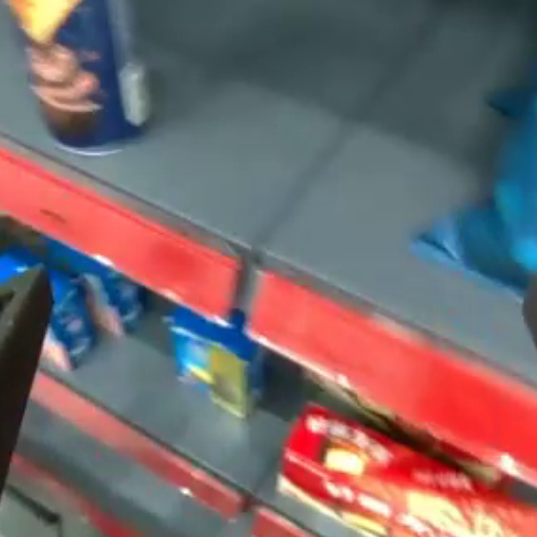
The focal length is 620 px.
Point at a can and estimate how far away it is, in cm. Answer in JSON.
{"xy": [78, 53], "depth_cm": 31.5}
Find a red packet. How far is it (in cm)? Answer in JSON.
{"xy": [413, 500], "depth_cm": 55.6}
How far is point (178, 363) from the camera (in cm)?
72.9
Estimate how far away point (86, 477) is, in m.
1.108
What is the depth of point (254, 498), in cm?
69.0
